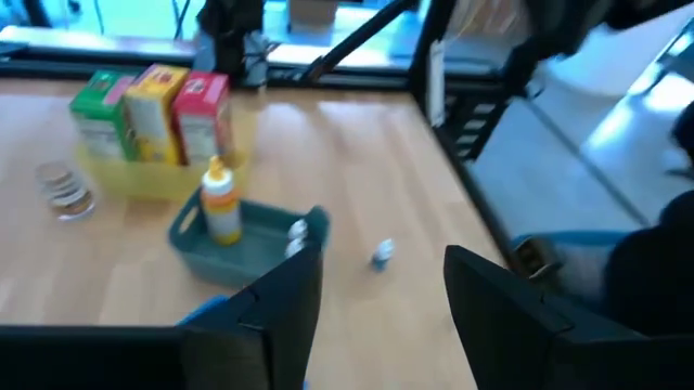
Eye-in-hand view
**Scanning the gripper right-to-left across the camera view, does it line up with the squeeze bottle at (220,196) before or after crossing where it is now?**
after

**Turning the picture 90 degrees clockwise into portrait, which half would hold the squeeze bottle at (220,196), the bottom or top?**
top

